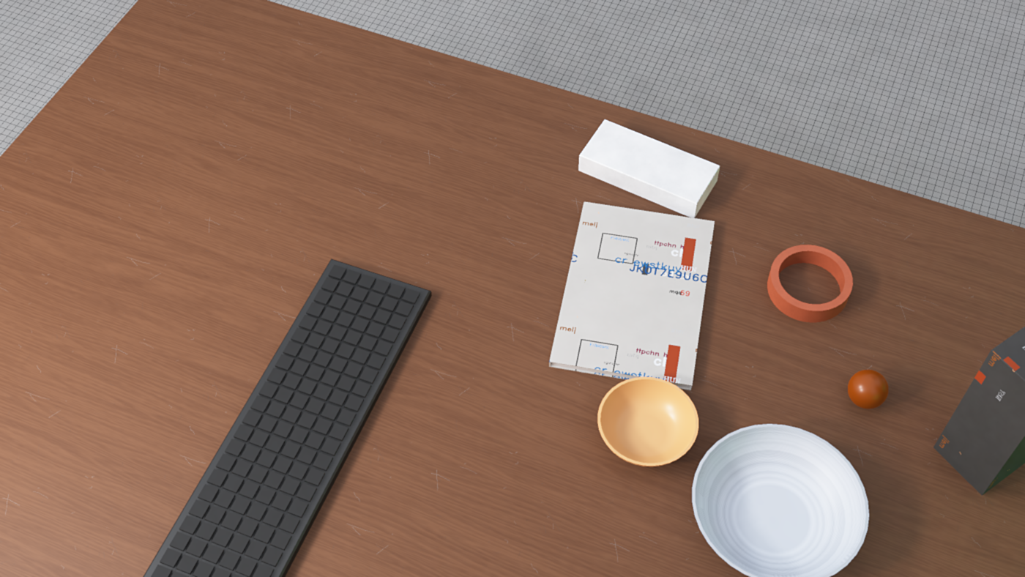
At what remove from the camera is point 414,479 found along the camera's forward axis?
50.43 inches

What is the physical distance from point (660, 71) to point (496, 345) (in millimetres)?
1439

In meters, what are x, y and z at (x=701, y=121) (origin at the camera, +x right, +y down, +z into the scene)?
(0.403, -0.358, 2.577)

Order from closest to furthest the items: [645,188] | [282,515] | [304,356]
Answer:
[282,515] → [304,356] → [645,188]

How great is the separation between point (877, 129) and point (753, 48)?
339 millimetres

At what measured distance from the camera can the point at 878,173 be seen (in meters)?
2.49

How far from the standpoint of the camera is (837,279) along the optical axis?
141.9 centimetres

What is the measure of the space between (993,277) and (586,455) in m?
0.54

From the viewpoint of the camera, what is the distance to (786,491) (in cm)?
126.4

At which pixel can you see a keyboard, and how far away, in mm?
(294,430), 1297 mm

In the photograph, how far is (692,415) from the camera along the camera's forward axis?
1290 mm

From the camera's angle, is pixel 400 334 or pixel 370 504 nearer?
pixel 370 504

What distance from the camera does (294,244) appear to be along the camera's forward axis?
4.798 ft

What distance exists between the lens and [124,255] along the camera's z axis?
145.6 centimetres

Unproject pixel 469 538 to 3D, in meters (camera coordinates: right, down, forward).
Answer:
(-0.044, 0.258, 1.242)

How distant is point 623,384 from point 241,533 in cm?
43.0

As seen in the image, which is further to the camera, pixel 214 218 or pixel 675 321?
pixel 214 218

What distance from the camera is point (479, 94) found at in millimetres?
1601
